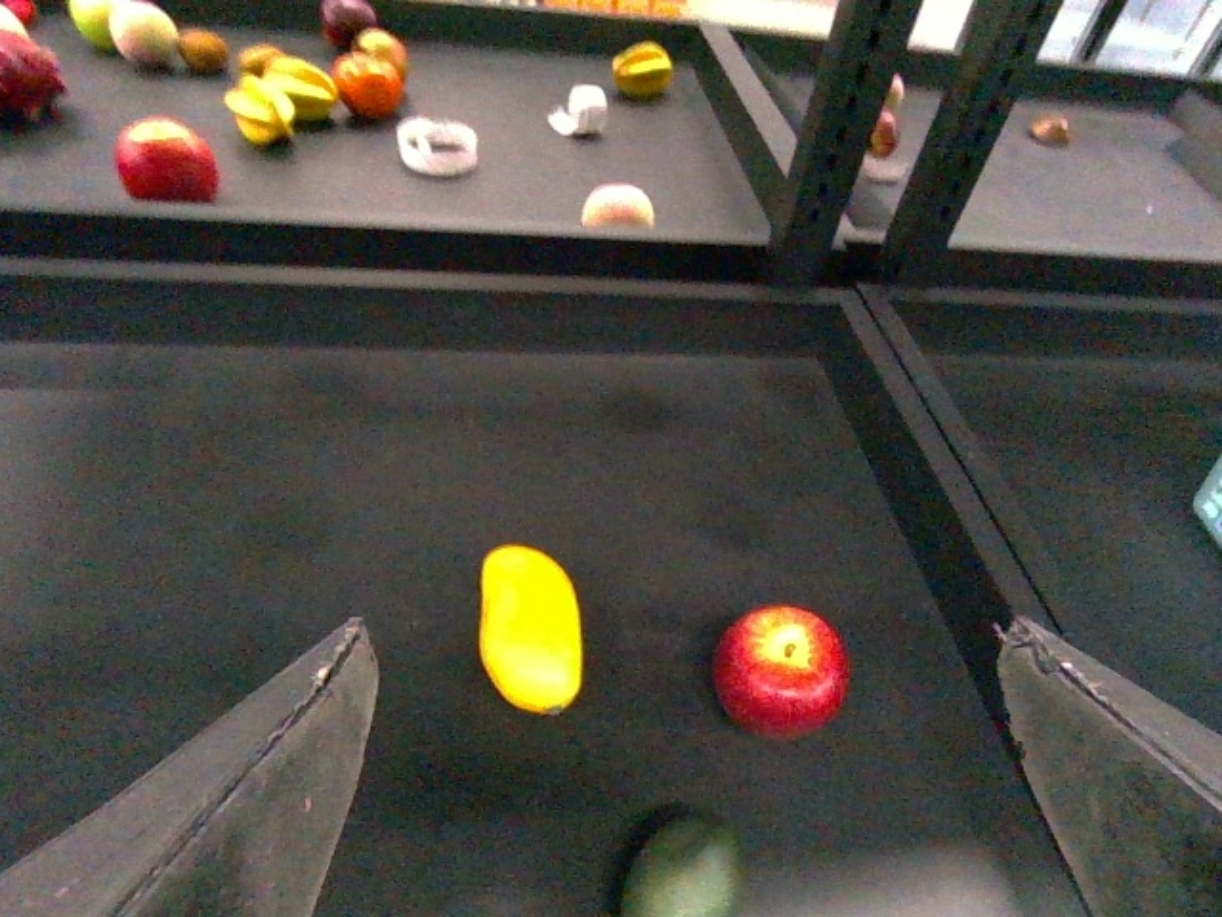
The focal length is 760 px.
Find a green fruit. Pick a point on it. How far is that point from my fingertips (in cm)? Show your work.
Where the fingertips would meet: at (671, 638), depth ≈ 10.0 cm
Green fruit: at (682, 870), depth ≈ 37.9 cm
Ahead = object depth − fingertip depth = 37.9 − 10.0 = 27.9 cm
Right of the fingertips ≈ 2.8 cm
Down from the fingertips ≈ 18.0 cm
Total distance = √(ahead² + right² + down²) = √(27.9² + 2.8² + 18.0²) = 33.3 cm
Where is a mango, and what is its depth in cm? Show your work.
Pixel: (531, 627)
Edge pixels: (530, 547), (530, 711)
Apparent size = 711 − 547 = 164 px
Real size ≈ 10.8 cm
Distance = focal length × real size ÷ apparent size = 760 × 10.8 ÷ 164 = 50.0 cm
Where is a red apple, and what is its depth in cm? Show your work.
Pixel: (781, 669)
Edge pixels: (713, 671), (848, 671)
Apparent size = 848 − 713 = 135 px
Real size ≈ 8.0 cm
Distance = focal length × real size ÷ apparent size = 760 × 8.0 ÷ 135 = 45.0 cm
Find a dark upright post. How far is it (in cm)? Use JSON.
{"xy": [831, 136], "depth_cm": 63.6}
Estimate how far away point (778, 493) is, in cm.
63.0
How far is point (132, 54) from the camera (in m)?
1.010
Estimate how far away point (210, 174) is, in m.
0.795
